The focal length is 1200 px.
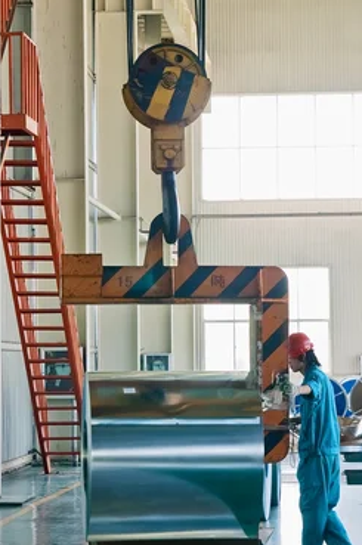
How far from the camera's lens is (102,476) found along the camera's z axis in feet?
27.8

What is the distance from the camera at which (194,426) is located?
856 cm

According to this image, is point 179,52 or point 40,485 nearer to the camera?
point 179,52

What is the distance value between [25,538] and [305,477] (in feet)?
9.58

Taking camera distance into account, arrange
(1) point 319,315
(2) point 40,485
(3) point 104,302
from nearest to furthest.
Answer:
(3) point 104,302
(2) point 40,485
(1) point 319,315

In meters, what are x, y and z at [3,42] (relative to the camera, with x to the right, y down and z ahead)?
(-2.09, -2.72, 14.16)

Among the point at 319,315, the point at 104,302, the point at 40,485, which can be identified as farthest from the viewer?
the point at 319,315

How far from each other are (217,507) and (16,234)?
9588 mm

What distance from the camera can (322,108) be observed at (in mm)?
31398

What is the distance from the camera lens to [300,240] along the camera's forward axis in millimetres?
31202

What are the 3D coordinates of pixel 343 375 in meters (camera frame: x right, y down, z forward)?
(4.17, 2.65, 30.56)

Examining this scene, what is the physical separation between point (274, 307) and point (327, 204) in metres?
23.1

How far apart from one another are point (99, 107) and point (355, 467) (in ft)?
32.0

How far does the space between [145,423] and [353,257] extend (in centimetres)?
2308

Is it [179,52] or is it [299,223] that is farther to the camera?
[299,223]

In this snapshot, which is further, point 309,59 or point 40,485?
point 309,59

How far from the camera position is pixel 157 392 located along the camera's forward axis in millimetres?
8622

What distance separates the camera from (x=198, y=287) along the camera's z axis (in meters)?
8.00

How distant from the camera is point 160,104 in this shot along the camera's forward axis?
8180 millimetres

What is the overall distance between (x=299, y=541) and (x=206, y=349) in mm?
21206

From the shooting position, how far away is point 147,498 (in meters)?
8.51

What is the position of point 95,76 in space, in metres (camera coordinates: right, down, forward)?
(-1.62, -3.72, 22.71)

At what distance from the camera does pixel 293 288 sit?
30.9 metres
